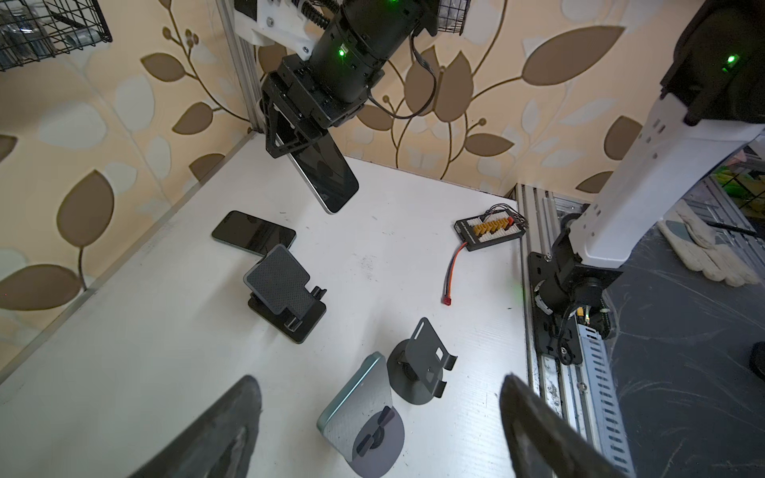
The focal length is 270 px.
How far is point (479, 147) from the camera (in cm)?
65.2
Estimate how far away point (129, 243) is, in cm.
49.8
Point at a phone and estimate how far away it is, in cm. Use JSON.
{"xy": [245, 231], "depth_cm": 51.4}
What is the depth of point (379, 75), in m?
0.257
